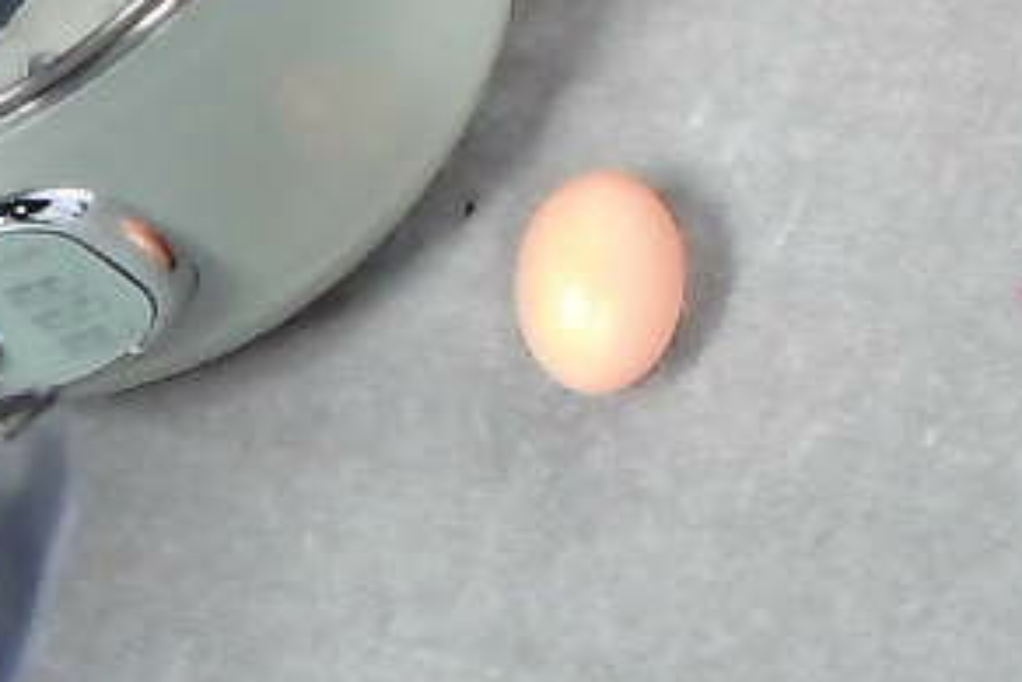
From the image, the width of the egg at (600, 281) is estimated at forty-two millimetres.
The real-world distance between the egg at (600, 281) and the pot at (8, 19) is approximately two hundred twenty-six millimetres.
